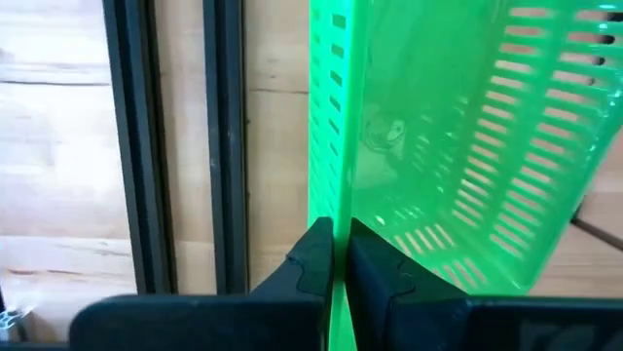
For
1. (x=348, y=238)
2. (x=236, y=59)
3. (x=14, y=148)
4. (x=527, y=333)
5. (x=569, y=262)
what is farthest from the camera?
(x=569, y=262)

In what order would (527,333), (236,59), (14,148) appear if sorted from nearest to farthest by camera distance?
(527,333) → (236,59) → (14,148)

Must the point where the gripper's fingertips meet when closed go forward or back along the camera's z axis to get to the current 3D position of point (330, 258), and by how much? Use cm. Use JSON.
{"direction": "back", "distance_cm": 3.5}

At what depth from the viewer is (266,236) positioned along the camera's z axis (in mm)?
228

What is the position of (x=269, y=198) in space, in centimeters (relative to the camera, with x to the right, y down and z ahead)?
(-3.1, 1.4, 22.2)

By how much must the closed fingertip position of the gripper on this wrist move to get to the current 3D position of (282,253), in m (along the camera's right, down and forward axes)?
(-0.033, 0.036, 0.122)

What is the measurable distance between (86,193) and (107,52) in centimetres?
9.7

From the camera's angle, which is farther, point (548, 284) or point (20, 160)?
point (548, 284)

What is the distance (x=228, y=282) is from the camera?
22.6 centimetres

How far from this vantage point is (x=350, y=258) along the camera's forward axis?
87 millimetres

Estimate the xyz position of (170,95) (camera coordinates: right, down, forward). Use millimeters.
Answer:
(-94, -54, 206)

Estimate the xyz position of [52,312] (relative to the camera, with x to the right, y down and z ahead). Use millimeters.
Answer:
(-201, 103, 239)

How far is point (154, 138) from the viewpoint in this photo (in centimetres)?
20.1

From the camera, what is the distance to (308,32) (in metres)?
0.200

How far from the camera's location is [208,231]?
0.227 m

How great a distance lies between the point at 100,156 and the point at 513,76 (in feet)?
0.902

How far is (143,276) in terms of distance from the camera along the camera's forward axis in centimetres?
21.4

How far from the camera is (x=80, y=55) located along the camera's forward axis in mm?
199

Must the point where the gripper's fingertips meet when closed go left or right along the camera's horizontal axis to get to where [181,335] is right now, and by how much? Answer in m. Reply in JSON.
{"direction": "left", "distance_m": 0.025}

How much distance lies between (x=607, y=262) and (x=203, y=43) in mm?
328

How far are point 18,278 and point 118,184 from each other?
0.109m

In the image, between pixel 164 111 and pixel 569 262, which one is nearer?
pixel 164 111

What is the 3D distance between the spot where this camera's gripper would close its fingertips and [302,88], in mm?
126

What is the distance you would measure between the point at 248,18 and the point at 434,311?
8.01 inches

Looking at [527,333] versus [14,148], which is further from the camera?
[14,148]

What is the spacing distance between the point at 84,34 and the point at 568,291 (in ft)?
1.280

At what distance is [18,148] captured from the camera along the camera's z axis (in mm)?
212
